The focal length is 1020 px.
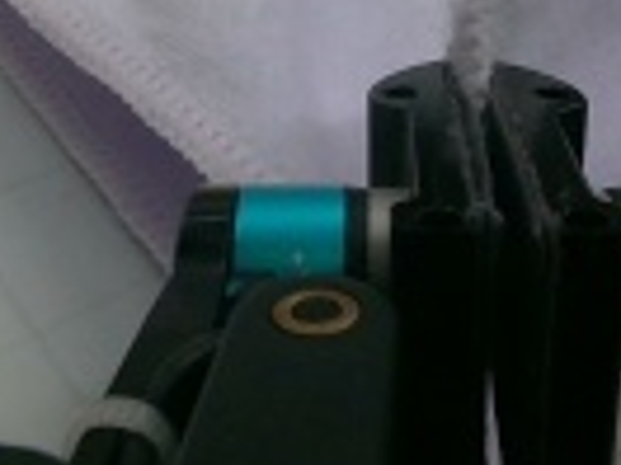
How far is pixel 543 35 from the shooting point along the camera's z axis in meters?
0.167

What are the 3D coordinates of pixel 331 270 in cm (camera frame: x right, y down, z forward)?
(0.2, 0.3, 8.4)

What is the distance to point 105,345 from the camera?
14.3 cm

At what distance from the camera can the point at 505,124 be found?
9.2cm

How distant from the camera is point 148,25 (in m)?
0.154

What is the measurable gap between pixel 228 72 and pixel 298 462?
0.101 m

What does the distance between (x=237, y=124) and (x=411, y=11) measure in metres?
0.048

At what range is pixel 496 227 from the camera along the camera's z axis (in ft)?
0.265

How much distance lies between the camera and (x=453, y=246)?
0.079 m

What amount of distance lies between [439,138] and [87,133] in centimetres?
8.1

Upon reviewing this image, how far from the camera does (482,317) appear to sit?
8.1 centimetres

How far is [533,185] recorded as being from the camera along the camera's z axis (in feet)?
0.270

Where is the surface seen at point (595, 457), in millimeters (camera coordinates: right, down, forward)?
(22, 17, 80)

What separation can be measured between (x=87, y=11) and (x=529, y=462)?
0.317ft

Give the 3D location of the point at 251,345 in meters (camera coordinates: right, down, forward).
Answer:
(-0.004, 0.007, 0.069)

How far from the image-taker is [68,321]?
5.64 inches

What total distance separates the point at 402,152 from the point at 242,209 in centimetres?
1.9
